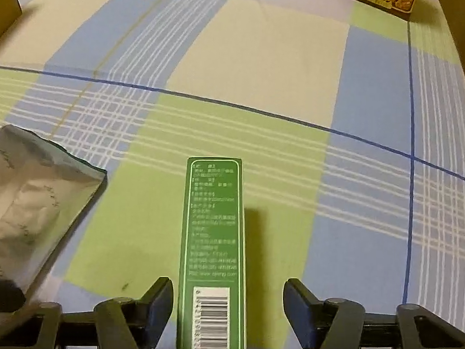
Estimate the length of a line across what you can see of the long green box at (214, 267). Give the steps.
True size ~ 2.7 cm
Edge pixels: (179, 267), (244, 267)
Apparent size = 244 - 179 = 65 px
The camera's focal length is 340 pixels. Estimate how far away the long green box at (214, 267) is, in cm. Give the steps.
Distance from the camera = focal length * true size / apparent size = 340 * 2.7 / 65 = 14.1 cm
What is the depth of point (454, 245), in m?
0.219
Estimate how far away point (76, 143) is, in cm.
25.2
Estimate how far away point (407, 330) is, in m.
0.073
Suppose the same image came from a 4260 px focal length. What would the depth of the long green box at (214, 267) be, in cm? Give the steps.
Distance from the camera = focal length * true size / apparent size = 4260 * 2.7 / 65 = 177.0 cm
